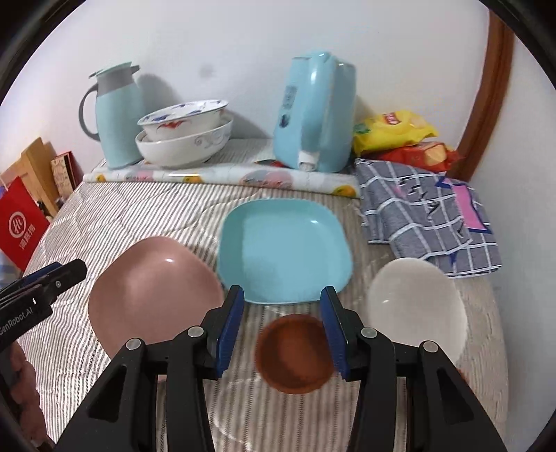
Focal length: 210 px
Q: If you measured from the camera, would the blue plate located at 282,250 or the small brown bowl located at 292,353 be closer?
A: The small brown bowl
Q: Edge to edge, how wide is the blue plate located at 282,250? A rough figure will do. Spell it out.
A: Fourteen centimetres
Q: What's the length of the vector from the pink plate located at 157,291 to the blue plate located at 282,250? A rough figure will do. Spell it out.
A: Fifteen centimetres
Q: depth from camera for the white plate located at 416,305
A rough figure will do. Spell it out.
A: Nineteen centimetres
